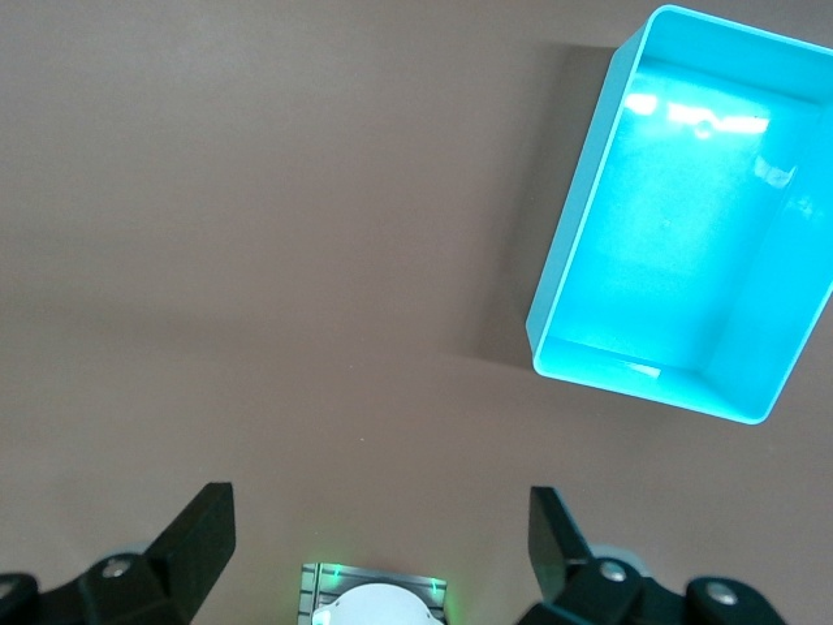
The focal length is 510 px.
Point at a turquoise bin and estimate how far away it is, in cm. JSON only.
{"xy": [686, 279], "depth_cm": 55.3}
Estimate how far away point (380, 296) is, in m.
0.562
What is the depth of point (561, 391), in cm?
59.4
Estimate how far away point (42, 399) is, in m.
0.603
